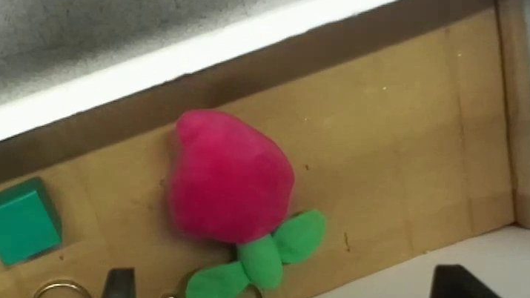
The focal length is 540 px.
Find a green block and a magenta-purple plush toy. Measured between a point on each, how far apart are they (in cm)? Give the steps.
Green block: at (19, 219), depth ~ 26.9 cm
Magenta-purple plush toy: at (233, 174), depth ~ 27.1 cm
Offset across the image ~ 10.8 cm
Depth offset = 27.1 - 26.9 = 0.2 cm
Total distance = sqrt(offset across the image**2 + depth offset**2) = sqrt(10.8**2 + 0.2**2) = 10.8 cm
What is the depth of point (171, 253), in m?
0.306
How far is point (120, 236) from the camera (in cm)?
29.9
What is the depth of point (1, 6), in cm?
73.7
